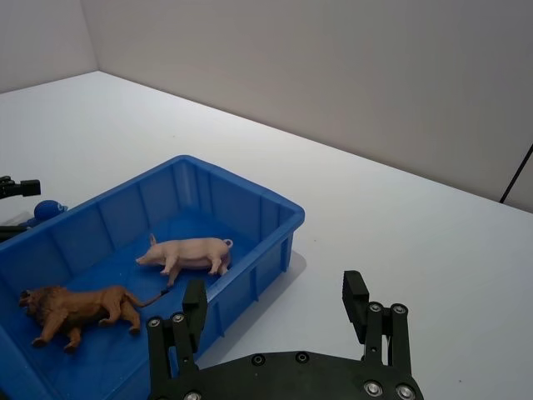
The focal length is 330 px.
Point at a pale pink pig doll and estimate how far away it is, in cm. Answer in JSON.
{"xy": [204, 253], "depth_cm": 32.5}
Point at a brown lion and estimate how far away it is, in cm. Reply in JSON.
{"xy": [62, 310], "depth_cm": 26.2}
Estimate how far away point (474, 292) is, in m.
0.323
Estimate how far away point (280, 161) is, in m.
0.516
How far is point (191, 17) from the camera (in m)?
0.608
